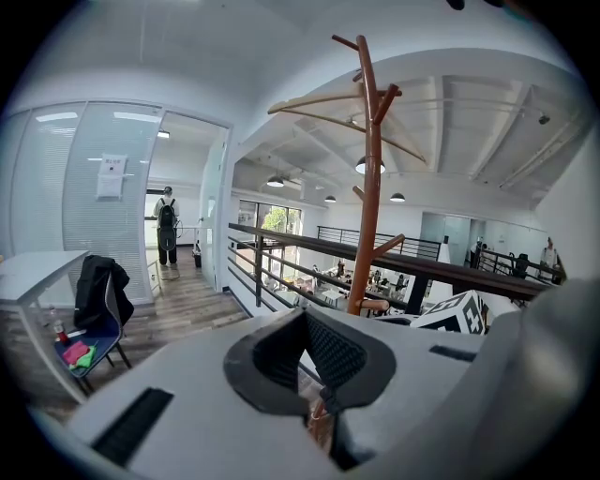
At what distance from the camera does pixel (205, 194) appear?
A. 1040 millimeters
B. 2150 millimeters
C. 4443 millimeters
B
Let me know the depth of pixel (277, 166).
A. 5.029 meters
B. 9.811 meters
A
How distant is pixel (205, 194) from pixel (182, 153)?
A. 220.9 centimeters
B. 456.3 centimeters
A
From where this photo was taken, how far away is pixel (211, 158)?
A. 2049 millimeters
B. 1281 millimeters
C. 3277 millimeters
A
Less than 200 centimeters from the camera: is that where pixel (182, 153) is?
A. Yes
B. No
B
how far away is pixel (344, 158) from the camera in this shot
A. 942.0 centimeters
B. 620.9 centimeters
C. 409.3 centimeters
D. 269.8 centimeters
C
